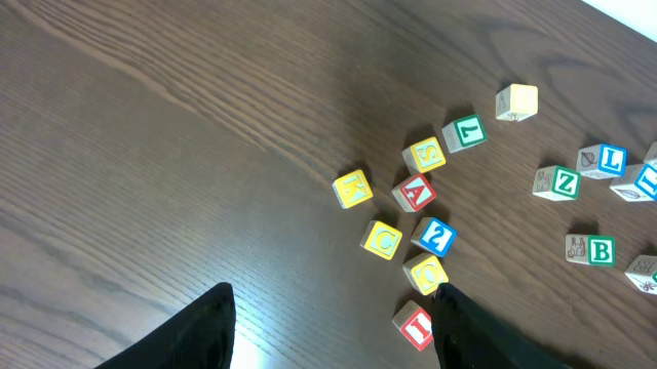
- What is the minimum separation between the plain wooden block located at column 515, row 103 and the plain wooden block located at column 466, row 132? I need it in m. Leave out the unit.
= 0.036
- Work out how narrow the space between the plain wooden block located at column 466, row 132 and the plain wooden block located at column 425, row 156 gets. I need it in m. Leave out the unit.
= 0.020
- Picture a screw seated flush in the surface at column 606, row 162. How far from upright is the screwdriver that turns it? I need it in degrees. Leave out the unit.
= 3
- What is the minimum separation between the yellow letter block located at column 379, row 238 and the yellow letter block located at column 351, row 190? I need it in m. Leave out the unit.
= 0.023
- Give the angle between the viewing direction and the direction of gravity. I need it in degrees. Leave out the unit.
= 7
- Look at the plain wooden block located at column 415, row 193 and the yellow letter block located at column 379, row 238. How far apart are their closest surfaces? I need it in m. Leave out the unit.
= 0.023
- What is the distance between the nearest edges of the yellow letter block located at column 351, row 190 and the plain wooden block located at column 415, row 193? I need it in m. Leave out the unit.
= 0.026
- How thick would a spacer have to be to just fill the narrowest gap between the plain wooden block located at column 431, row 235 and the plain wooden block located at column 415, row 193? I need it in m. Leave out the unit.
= 0.013
